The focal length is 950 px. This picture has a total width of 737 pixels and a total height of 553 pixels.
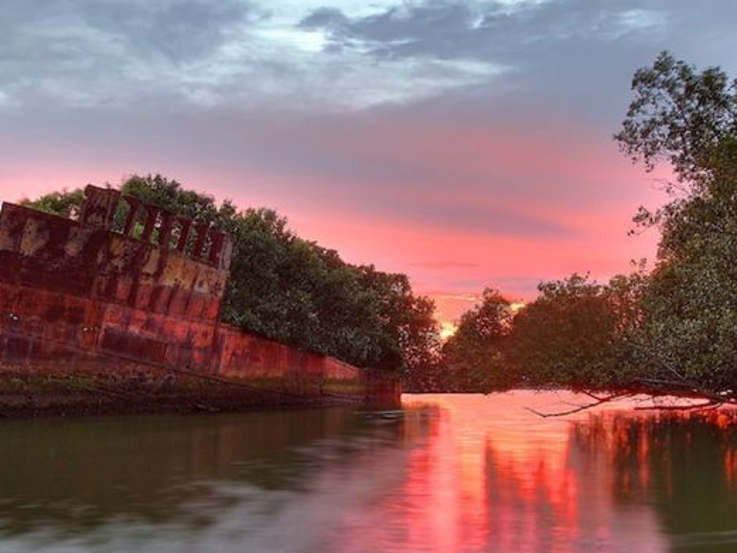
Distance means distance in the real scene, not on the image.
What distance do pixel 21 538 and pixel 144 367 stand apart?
2077cm

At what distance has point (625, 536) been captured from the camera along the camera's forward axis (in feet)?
30.6

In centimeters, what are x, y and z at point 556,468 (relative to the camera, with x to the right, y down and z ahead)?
(321, 328, 1634)

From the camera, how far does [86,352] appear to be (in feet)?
88.8

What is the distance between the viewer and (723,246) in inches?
1119

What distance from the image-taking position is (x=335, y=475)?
1521 centimetres

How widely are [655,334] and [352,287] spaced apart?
2558cm

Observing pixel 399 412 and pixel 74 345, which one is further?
pixel 399 412

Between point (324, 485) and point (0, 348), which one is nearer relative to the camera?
point (324, 485)

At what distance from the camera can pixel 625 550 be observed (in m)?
8.52

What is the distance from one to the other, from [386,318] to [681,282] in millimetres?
33226

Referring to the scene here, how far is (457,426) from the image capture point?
31.5m

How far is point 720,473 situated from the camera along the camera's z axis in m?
15.5

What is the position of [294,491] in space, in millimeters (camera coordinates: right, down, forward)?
(-1013, 2953, 13063)

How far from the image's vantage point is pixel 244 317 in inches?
1523

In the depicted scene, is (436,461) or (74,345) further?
(74,345)

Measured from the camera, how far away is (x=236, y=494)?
12.6m

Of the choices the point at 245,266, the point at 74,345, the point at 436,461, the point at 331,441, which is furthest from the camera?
the point at 245,266

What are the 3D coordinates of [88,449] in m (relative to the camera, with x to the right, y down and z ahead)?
(-5.48, 3.37, 18.48)

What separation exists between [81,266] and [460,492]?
16.6m

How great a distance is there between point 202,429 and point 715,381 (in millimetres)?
15291

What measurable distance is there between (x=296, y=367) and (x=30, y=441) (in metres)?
22.9

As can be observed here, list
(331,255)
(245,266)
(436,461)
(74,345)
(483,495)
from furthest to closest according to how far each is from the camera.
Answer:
(331,255) → (245,266) → (74,345) → (436,461) → (483,495)
